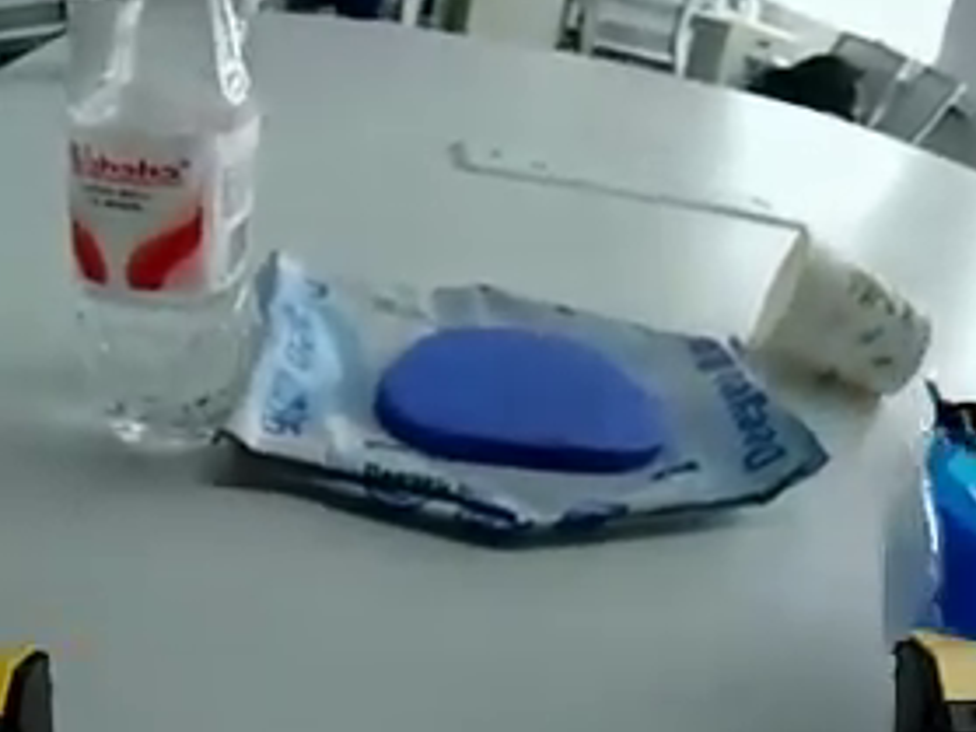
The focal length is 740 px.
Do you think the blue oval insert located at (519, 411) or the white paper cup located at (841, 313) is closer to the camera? The blue oval insert
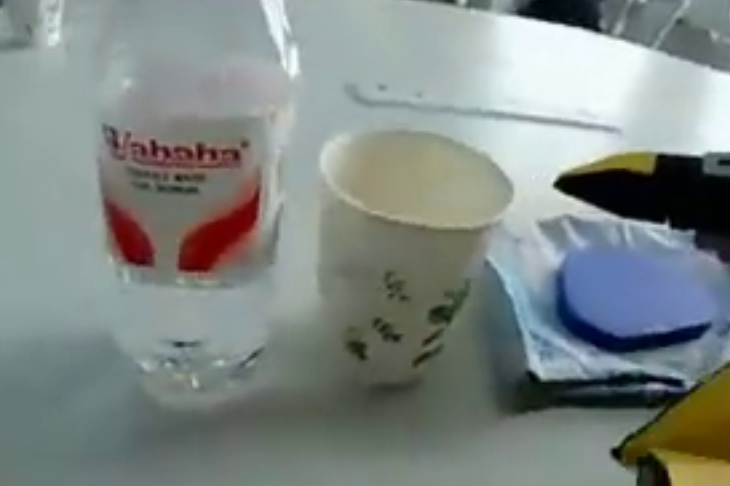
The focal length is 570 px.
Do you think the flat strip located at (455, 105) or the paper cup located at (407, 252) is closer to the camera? The paper cup
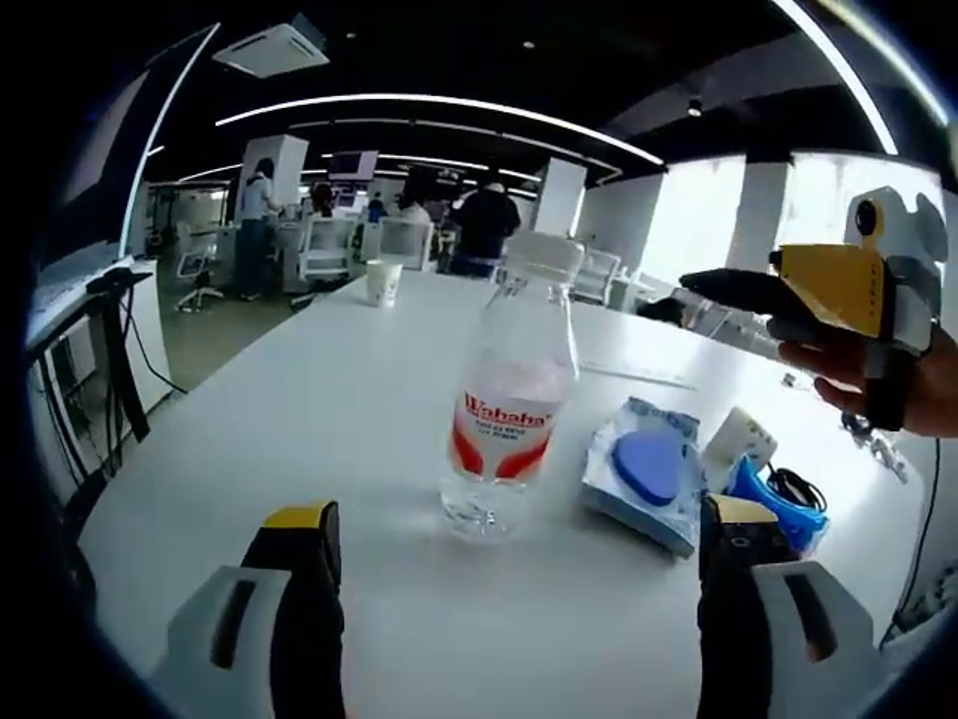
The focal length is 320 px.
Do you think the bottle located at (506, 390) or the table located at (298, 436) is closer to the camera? The bottle
